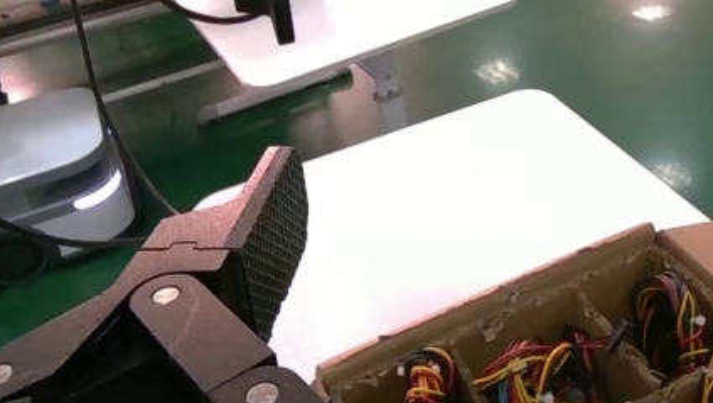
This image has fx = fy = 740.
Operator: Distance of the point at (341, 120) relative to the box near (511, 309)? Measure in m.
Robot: Approximately 1.84 m.
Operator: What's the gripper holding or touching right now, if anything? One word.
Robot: Nothing
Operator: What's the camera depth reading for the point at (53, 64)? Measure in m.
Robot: 2.83 m, roughly.
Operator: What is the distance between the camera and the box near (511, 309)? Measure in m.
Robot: Depth: 0.48 m.
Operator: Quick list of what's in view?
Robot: gripper finger, white tables, cardboard box, wire bundles, white rounded machine, black cables, green floor
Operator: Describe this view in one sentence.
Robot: A black gripper finger is over a white table beside an open cardboard box with bundles of coloured wires in its compartments, with a green floor and another white table behind.
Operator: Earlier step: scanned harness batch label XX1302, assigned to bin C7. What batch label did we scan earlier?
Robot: XX1302
